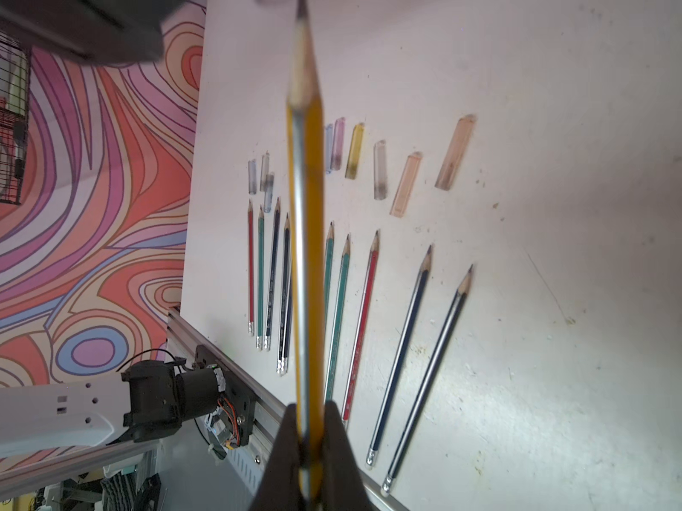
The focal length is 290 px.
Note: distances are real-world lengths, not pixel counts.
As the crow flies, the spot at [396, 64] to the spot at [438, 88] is 5.6 cm.
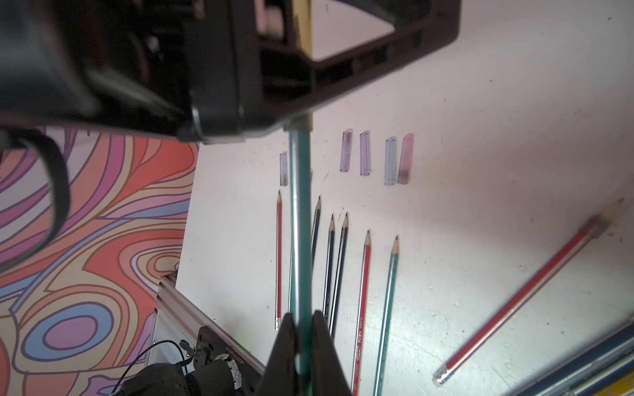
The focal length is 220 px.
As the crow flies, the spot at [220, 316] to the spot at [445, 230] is 37.3 cm.
